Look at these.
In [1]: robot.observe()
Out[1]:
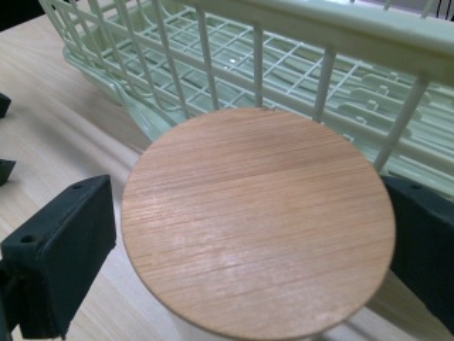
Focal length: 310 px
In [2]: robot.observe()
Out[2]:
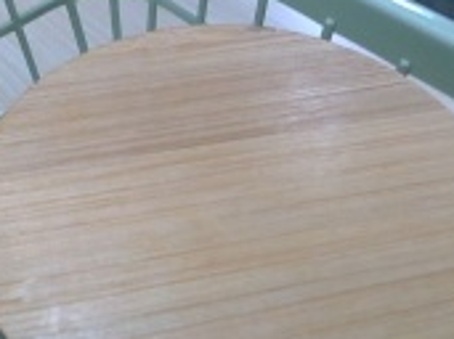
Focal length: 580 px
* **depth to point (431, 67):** 7.3 inches.
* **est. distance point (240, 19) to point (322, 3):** 8.5 inches.
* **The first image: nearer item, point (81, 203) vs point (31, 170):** Point (81, 203).
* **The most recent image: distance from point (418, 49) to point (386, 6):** 0.7 inches.
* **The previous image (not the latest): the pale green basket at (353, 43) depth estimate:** 3.7 inches.
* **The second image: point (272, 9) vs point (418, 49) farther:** Point (272, 9).
